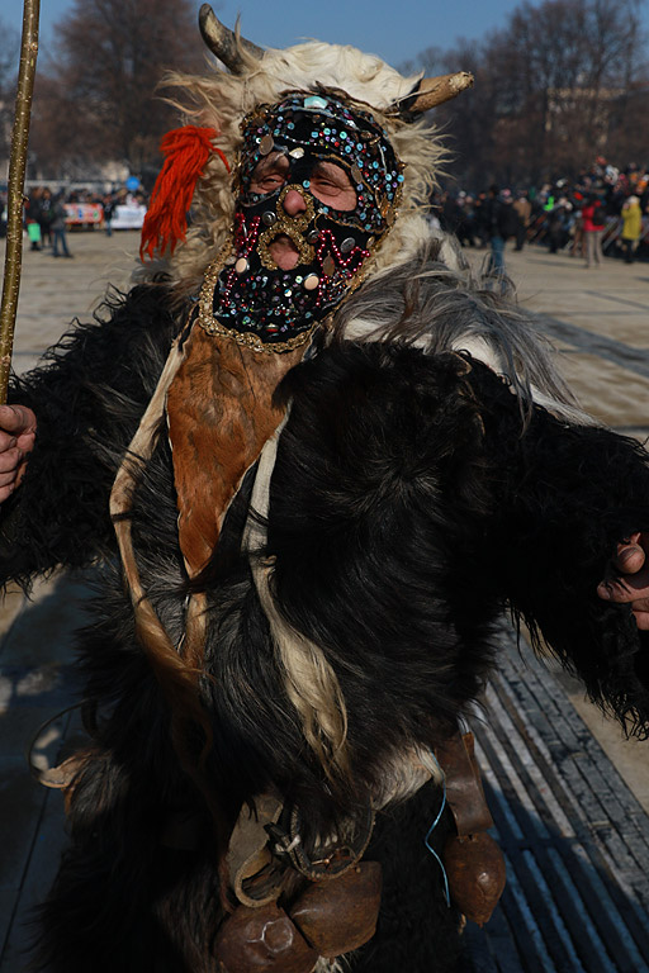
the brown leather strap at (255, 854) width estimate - 43 millimetres
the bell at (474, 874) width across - 56 millimetres
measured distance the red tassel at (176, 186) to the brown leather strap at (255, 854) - 643 millimetres
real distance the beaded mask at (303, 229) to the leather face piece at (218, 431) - 207 millimetres
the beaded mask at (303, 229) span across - 133 millimetres
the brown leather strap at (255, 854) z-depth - 1126 millimetres
